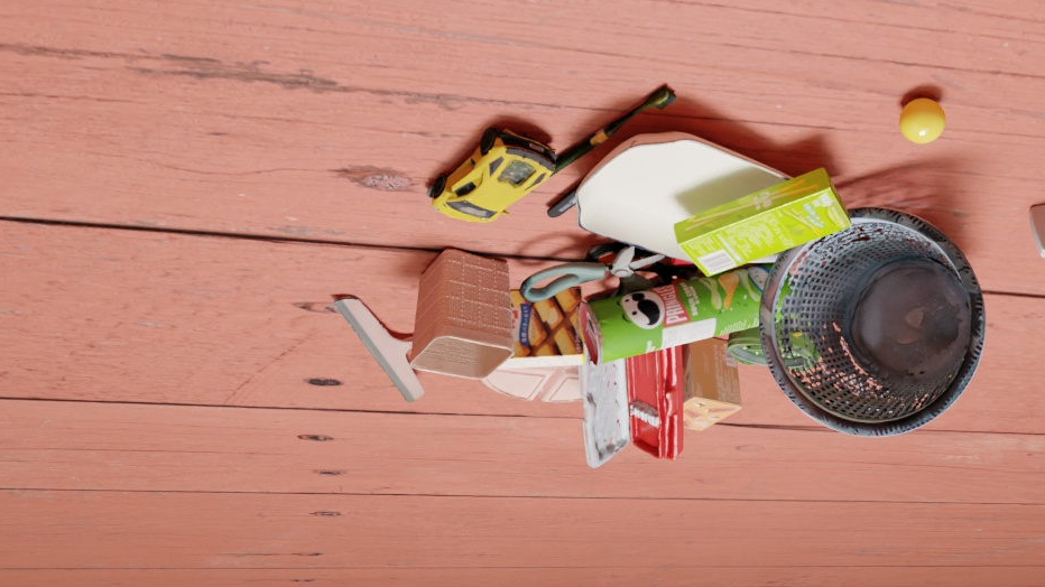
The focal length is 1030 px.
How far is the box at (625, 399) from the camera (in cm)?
126.7
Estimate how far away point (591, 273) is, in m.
1.103
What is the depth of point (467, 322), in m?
1.067
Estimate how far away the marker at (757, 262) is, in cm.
111.1
